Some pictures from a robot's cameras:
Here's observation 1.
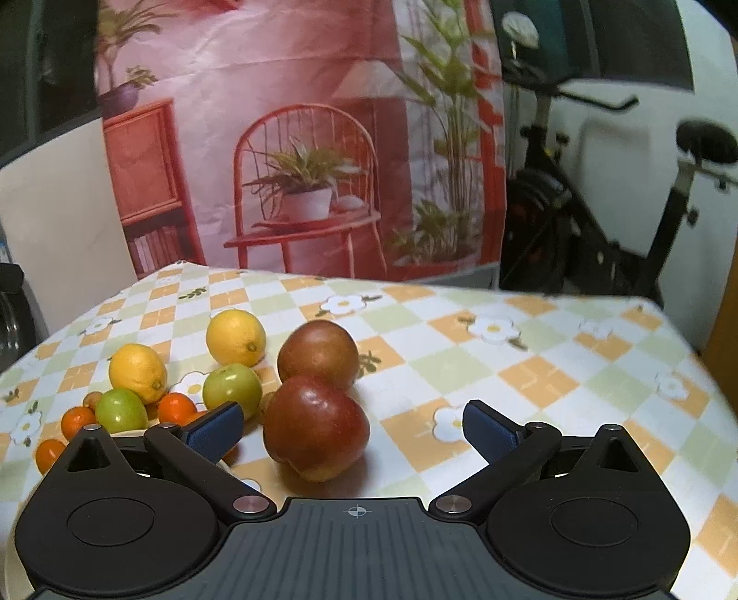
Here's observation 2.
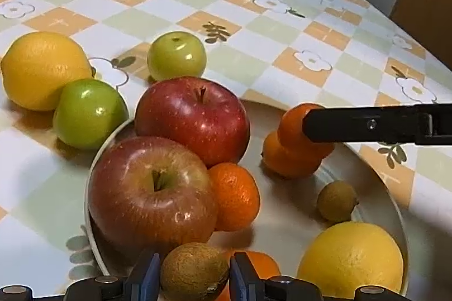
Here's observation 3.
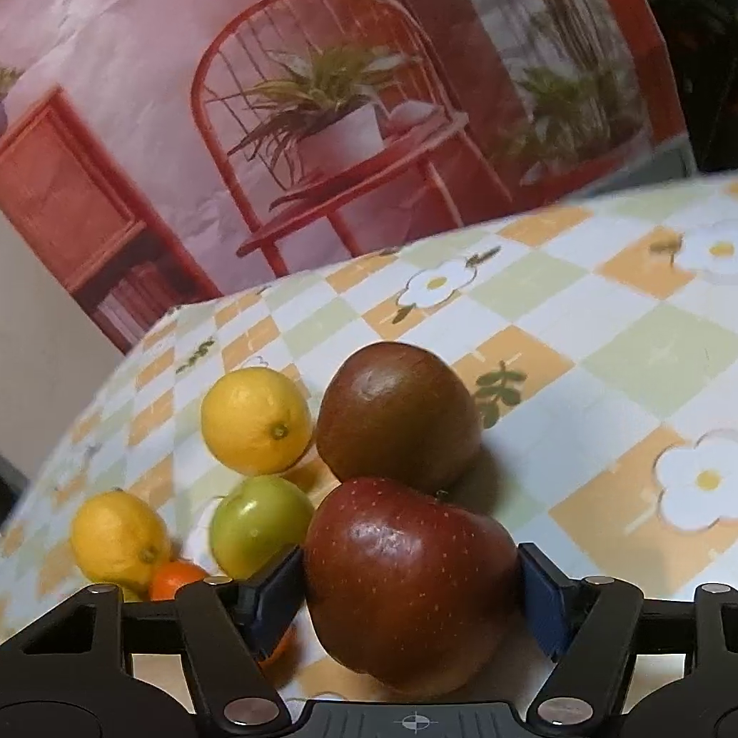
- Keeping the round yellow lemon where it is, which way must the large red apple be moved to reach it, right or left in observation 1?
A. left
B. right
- A.
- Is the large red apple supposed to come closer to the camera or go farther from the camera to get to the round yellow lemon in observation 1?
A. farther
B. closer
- A.
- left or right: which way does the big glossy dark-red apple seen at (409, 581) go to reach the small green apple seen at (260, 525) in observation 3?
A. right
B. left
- B.
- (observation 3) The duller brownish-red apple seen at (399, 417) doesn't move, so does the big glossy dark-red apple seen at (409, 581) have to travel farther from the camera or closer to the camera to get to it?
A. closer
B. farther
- B.
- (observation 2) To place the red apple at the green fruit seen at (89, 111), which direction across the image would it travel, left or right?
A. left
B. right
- A.
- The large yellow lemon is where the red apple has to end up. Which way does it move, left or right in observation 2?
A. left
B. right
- A.
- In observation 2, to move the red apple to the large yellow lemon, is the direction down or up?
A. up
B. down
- A.
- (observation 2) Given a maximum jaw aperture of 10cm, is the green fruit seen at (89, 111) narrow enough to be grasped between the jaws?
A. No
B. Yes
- B.
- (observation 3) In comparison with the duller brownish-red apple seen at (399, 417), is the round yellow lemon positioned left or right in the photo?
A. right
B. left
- B.
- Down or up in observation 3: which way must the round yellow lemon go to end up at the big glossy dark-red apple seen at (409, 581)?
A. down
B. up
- A.
